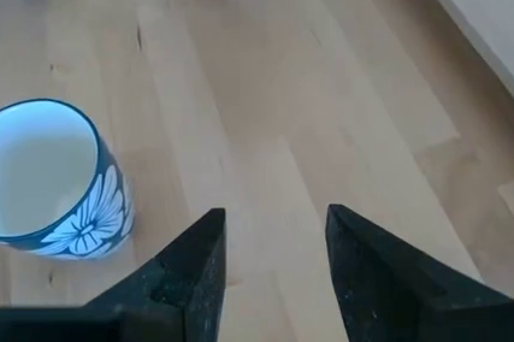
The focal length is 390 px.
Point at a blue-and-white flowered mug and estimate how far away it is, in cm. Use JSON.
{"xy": [35, 195], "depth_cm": 21.3}
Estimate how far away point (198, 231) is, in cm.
8.5
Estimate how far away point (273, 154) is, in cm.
32.5
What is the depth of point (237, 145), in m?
0.331
